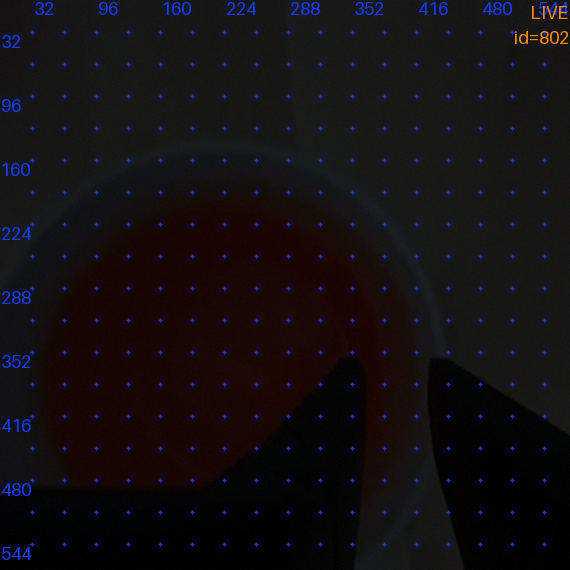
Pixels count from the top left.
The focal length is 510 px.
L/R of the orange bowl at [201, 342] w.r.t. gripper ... Left
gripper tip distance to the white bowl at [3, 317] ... 0.138 m
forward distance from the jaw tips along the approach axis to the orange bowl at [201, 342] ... 0.096 m
